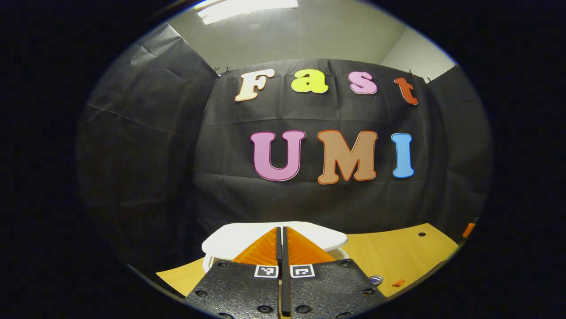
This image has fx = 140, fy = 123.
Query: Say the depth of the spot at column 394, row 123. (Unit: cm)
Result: The camera is 59.0 cm from the spot at column 394, row 123.
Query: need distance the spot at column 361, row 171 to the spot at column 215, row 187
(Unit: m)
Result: About 0.861 m.
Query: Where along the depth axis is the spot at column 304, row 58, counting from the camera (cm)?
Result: Its depth is about 81.8 cm.
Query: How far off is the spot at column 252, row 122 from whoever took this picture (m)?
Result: It's roughly 0.770 m from the lens.
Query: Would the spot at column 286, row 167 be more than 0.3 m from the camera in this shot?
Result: Yes
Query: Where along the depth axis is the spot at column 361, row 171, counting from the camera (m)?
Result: I'd estimate 0.639 m.
